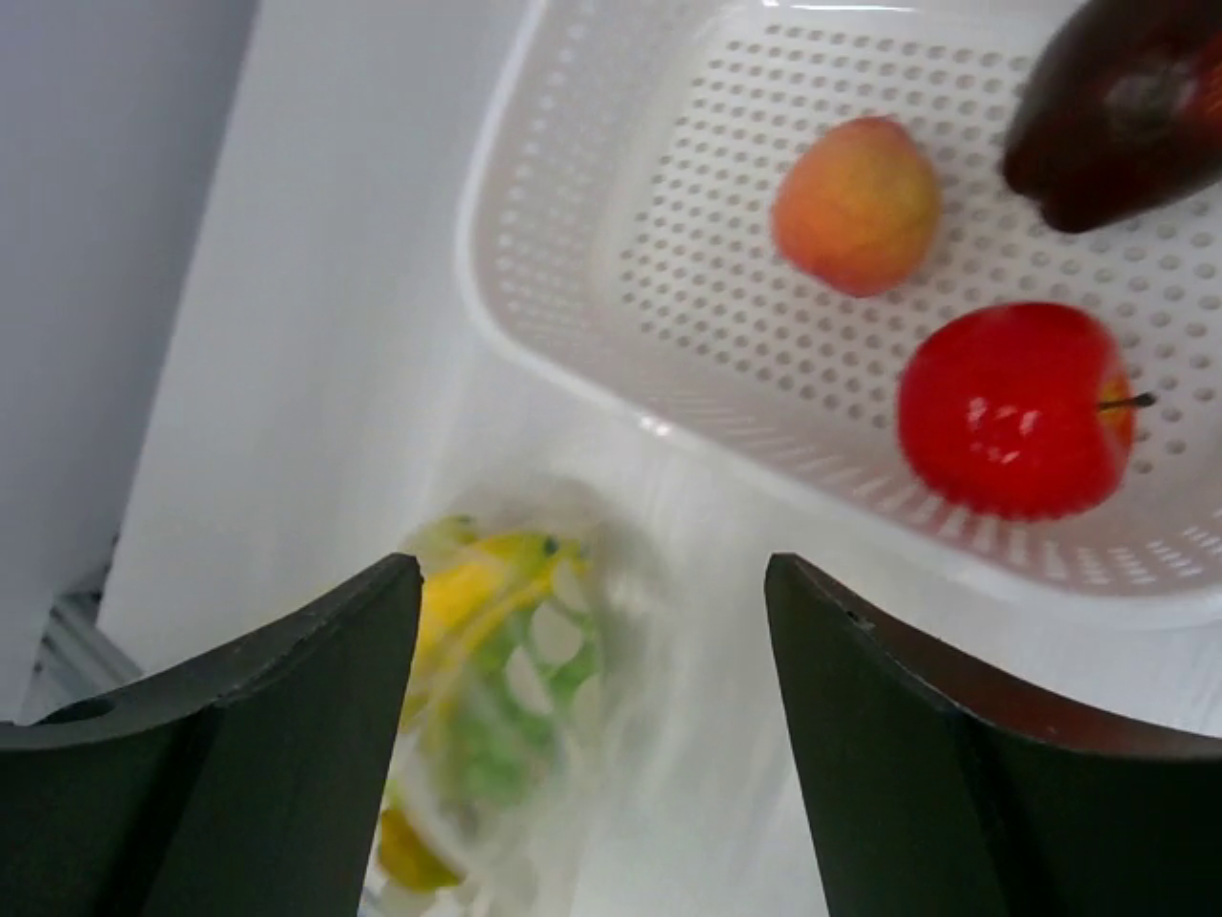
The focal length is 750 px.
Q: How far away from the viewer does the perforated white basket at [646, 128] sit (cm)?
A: 39.9 cm
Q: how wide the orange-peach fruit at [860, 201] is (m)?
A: 0.062 m
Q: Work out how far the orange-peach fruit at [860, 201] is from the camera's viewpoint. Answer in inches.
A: 11.1 in
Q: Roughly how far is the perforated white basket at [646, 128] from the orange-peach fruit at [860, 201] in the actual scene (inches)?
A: 6.4 in
